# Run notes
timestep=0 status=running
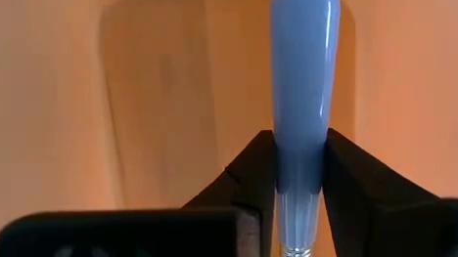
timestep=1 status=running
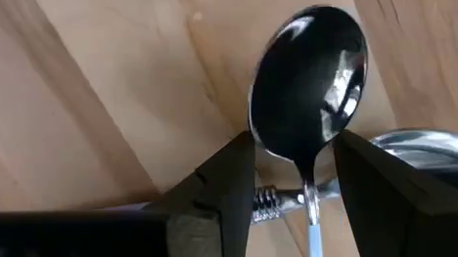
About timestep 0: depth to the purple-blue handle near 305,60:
0.080 m
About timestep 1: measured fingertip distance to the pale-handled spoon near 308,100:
0.020 m
